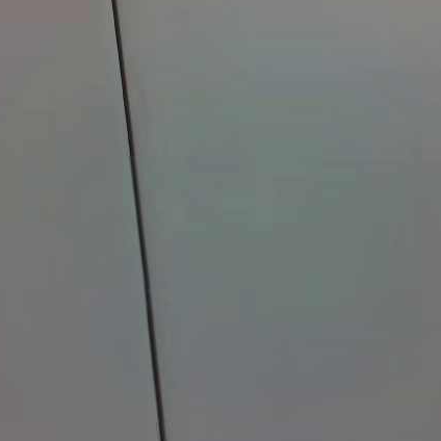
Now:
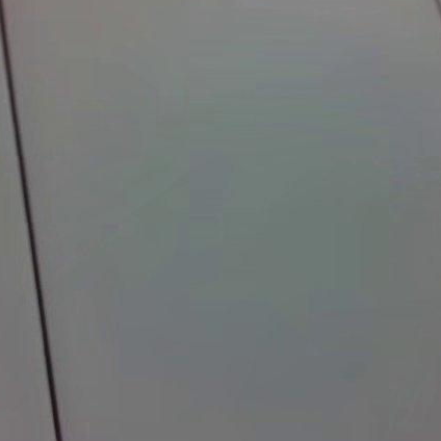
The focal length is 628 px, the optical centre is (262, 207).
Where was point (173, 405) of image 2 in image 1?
[264, 367]
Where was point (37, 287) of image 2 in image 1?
[141, 246]
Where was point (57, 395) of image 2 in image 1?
[157, 349]
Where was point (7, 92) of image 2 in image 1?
[117, 57]
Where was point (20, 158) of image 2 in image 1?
[127, 121]
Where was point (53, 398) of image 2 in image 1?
[153, 352]
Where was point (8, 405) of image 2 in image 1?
[113, 354]
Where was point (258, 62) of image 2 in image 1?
[356, 35]
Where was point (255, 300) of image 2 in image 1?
[345, 272]
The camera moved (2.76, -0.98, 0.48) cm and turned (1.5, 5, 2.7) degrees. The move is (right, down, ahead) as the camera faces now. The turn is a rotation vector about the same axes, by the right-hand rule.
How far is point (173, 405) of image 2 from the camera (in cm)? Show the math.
Same point in image 1: (264, 367)
Lens distortion: small
With the camera's turn undone = (264, 367) rotated by (-1.5, -5, -2.7) degrees = (217, 386)
Shift in x = 217 − 173 = 44 px
Pixels from centre = 217 − 262 = -45 px
Depth = (focal length × move right − pixels from centre × move ahead) ÷ shift = (628 × 2.76 − (-45) × 0.48) ÷ 44 = (1733.28 − (-21.6)) ÷ 44 = 1754.88 ÷ 44 = 39.9 cm
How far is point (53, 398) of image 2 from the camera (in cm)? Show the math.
Same point in image 1: (153, 352)
Lens distortion: small
With the camera's turn undone = (153, 352) rotated by (-1.5, -5, -2.7) degrees = (102, 379)
Shift in x = 102 − 53 = 49 px
Pixels from centre = 102 − 262 = -160 px
Depth = (focal length × move right − pixels from centre × move ahead) ÷ shift = (628 × 2.76 − (-160) × 0.48) ÷ 49 = (1733.28 − (-76.8)) ÷ 49 = 1810.08 ÷ 49 = 36.9 cm
